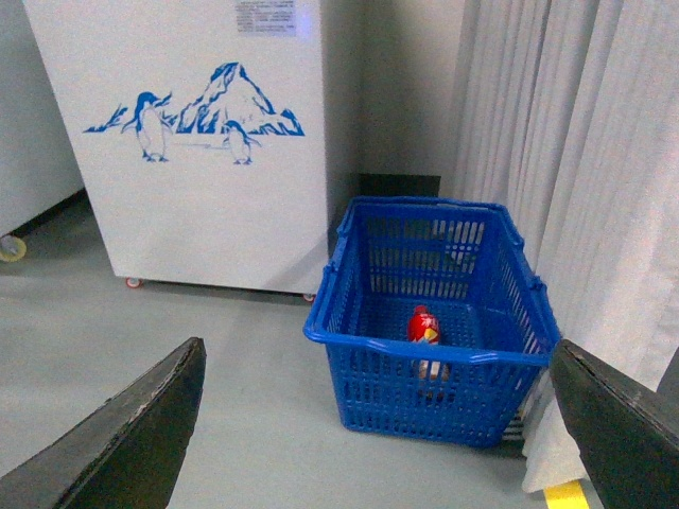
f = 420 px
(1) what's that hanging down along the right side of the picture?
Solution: it looks like a long white curtain.
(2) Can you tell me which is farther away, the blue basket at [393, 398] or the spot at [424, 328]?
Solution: The spot at [424, 328].
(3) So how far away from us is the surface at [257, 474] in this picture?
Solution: 652 millimeters.
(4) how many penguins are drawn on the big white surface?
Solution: there are two penguins drawn on it.
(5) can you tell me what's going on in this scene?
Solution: a blue plastic basket with a red bottle-like item in it sits in the middle, above a plain grey floor. to the left is a big white panel on small wheels with a blue drawing of penguins and a mountain, and a white curtain hangs on the right. two dark gripper fingers poke in from the lower left and right.
